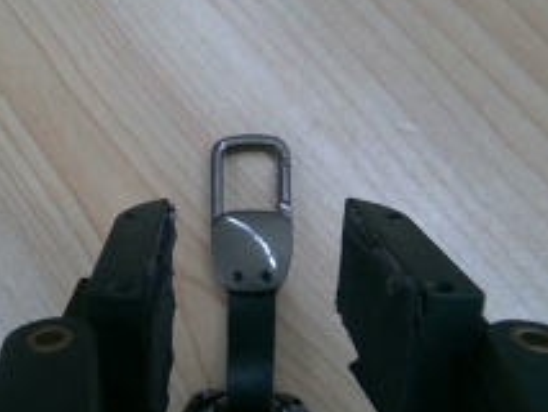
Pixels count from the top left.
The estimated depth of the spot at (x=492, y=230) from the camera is 15.4 cm.
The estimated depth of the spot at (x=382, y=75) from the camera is 16.2 cm.
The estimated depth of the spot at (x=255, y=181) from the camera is 15.5 cm.
